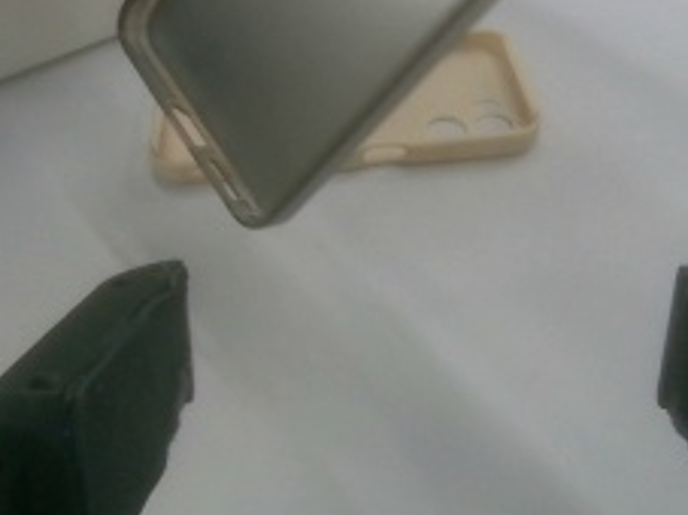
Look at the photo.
Input: Could you tell me how far apart the spot at pixel column 168, row 322 and the spot at pixel column 107, row 486 really are?
A) 23 millimeters
B) 106 millimeters
C) 50 millimeters
Output: A)
Input: Could you check which is nearer to the camera, the spot at pixel column 395, row 455 or the spot at pixel column 168, row 322?
A) the spot at pixel column 168, row 322
B) the spot at pixel column 395, row 455
Output: A)
Input: If I drew a straight line from the spot at pixel column 477, row 207 to the spot at pixel column 565, row 171, how long would it be?
A) 423 millimeters
B) 200 millimeters
C) 44 millimeters
D) 94 millimeters
Output: C)
Input: At what distance from the camera does the spot at pixel column 165, row 398 appear?
A) 150 millimeters
B) 256 millimeters
C) 88 millimeters
Output: C)
Input: Which of the spot at pixel column 107, row 486 or the spot at pixel column 171, row 225 is the shorter distance from the camera?
A) the spot at pixel column 107, row 486
B) the spot at pixel column 171, row 225
Output: A)
Input: Camera-to-spot at pixel column 477, row 207 range?
A) 485 millimeters
B) 264 millimeters
C) 144 millimeters
D) 79 millimeters
Output: B)
